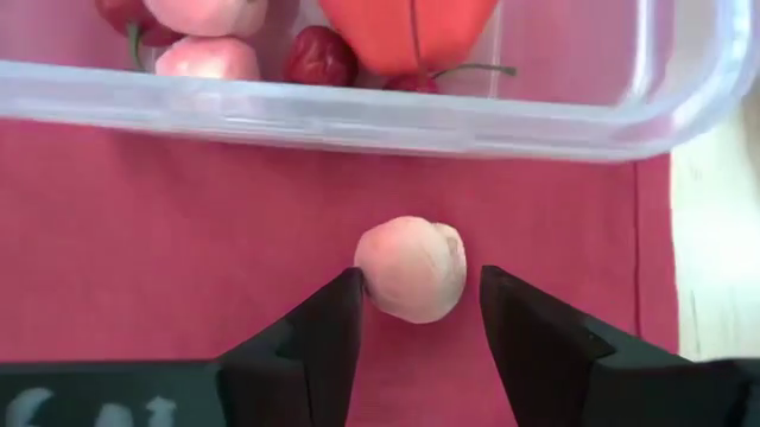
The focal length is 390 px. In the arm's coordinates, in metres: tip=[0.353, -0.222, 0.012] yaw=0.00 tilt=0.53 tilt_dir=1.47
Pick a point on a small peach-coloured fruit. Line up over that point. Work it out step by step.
Small peach-coloured fruit: at (412, 269)
Going straight down, the gripper lands at: (419, 283)
Offset right in the image ≈ -0.002 m
Offset up in the image ≈ 0.004 m
Image right, in the arm's axes = (cos(yaw), sin(yaw)) = (cos(0.00), sin(0.00)) = (1.000, 0.000)
Image up, in the arm's axes = (-sin(yaw), cos(yaw)) = (0.000, 1.000)
Move = offset right × image right + offset up × image up = -0.002 × (1.000, 0.000) + 0.004 × (0.000, 1.000) = (-0.002, 0.004) m
Target = tip + move = (0.353, -0.222) + (-0.002, 0.004) = (0.351, -0.218) m
Length of the move = √((-0.002)² + 0.004²) = 0.004 m
Lined up before moving (within 0.02 m)? 0.004 < 0.02, so yes
